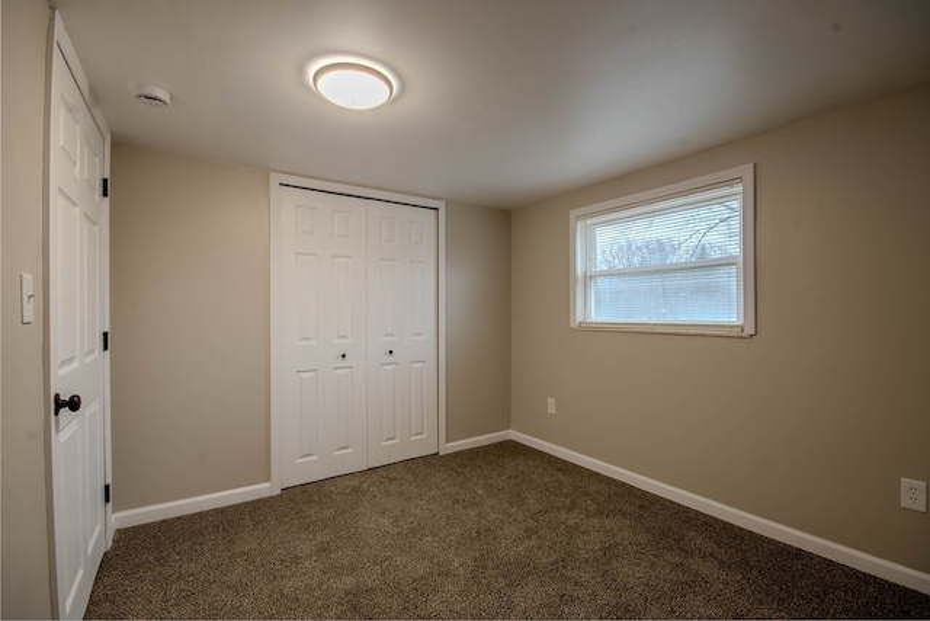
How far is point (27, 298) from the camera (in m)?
1.196
